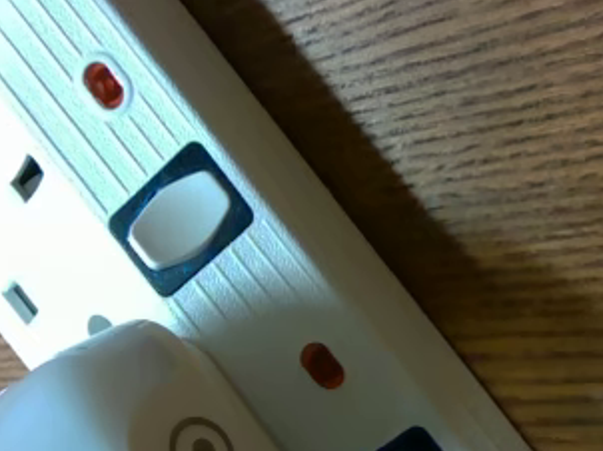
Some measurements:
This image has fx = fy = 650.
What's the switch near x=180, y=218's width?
I'd put it at 11 millimetres.

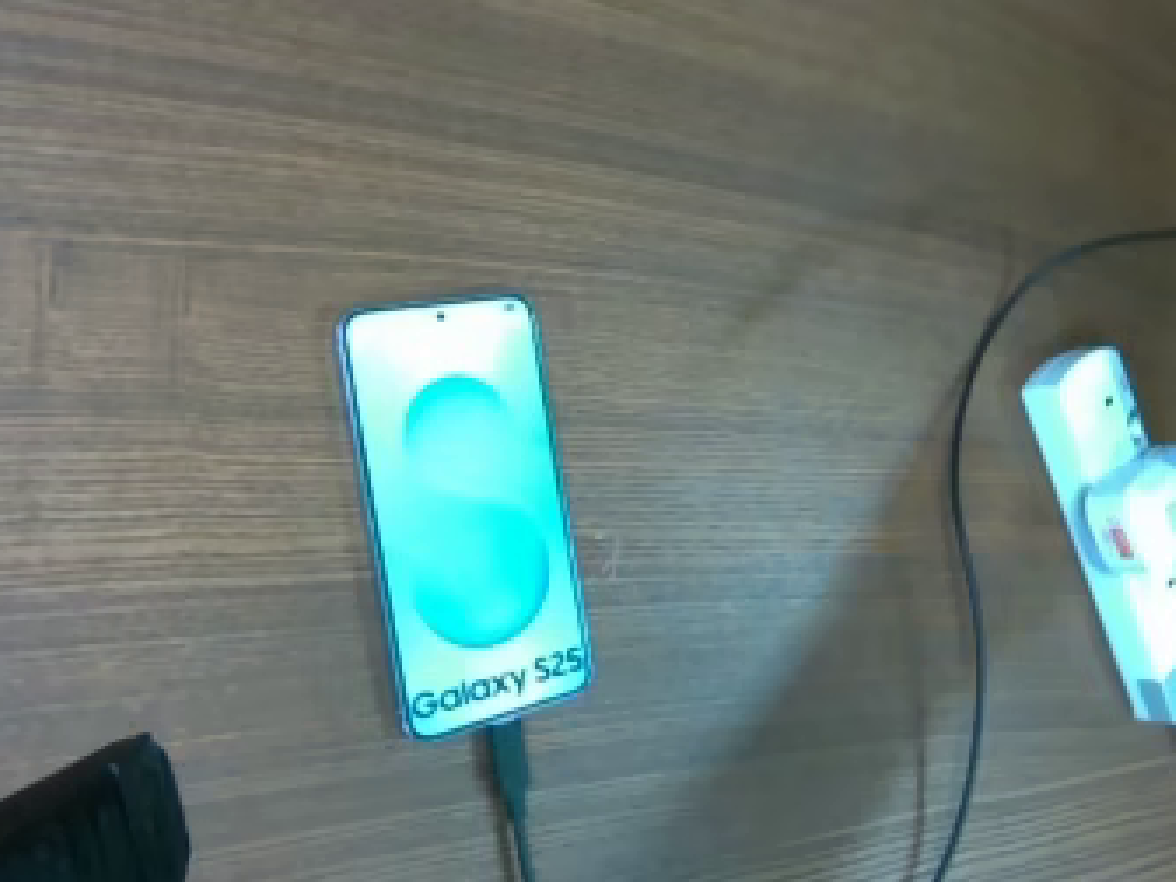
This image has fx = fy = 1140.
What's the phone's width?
I'd put it at 67 millimetres.

